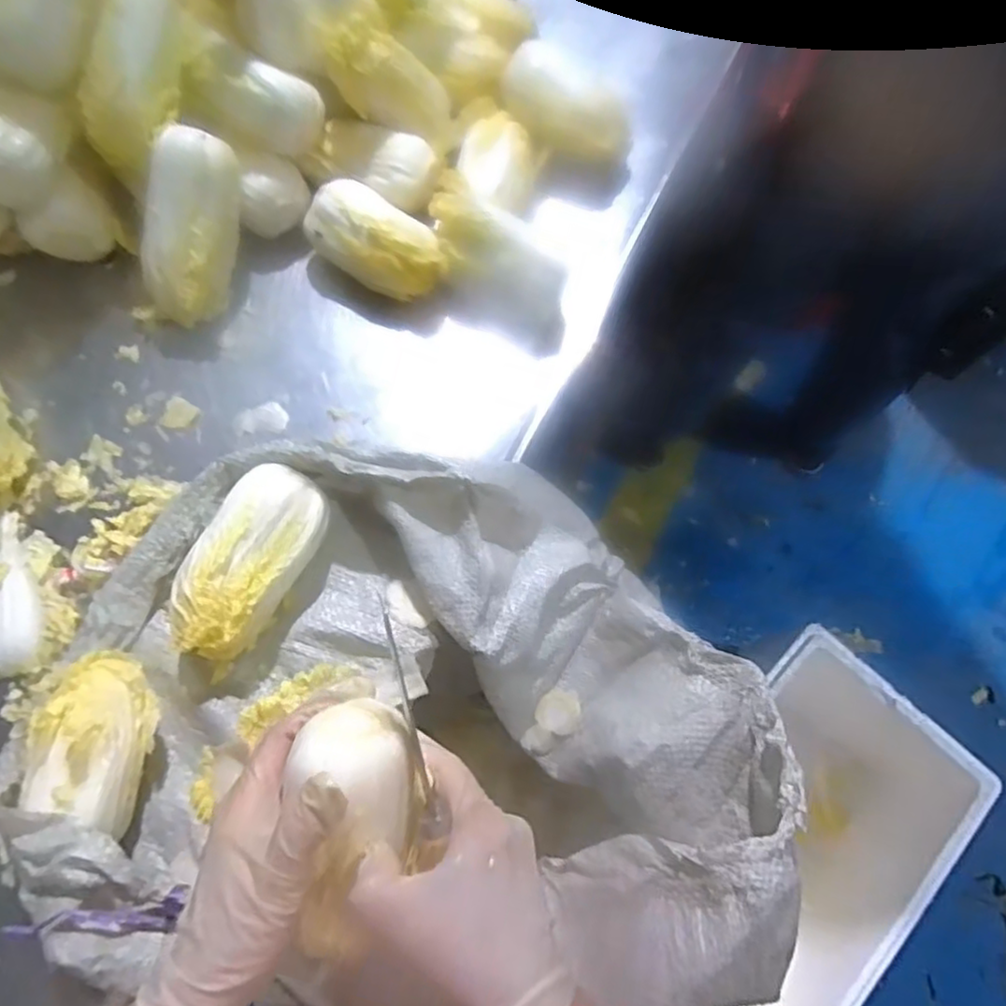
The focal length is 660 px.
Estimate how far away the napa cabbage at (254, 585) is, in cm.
49.9
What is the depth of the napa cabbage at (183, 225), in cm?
58.5
